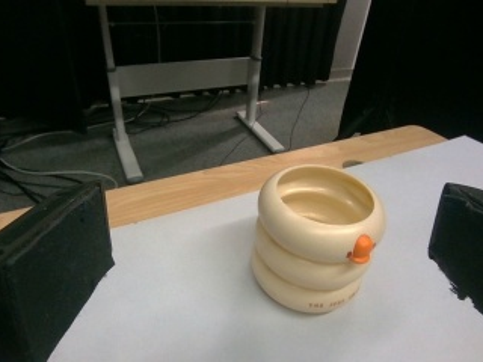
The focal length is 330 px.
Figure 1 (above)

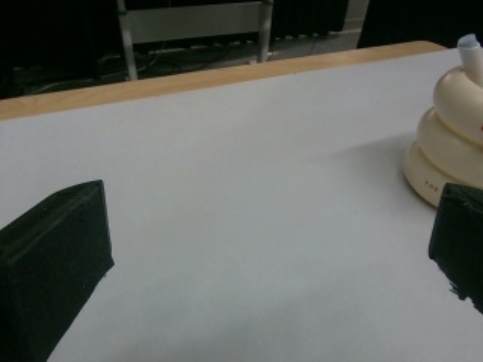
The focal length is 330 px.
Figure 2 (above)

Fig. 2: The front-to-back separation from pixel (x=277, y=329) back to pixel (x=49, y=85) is 152.2 cm.
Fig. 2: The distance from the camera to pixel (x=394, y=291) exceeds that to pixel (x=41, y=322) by 15.1 cm.
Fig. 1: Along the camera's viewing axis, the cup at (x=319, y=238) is 23.3 cm out.
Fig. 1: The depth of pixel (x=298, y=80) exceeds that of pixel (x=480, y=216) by 245.7 cm.
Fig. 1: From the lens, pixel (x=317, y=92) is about 250.3 cm away.
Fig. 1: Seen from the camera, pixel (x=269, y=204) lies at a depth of 25.5 cm.
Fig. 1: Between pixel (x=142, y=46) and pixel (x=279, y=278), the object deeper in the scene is pixel (x=142, y=46).
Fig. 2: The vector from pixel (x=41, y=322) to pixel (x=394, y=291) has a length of 21.0 cm.
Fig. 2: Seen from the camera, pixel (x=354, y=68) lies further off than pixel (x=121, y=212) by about 24.3 cm.
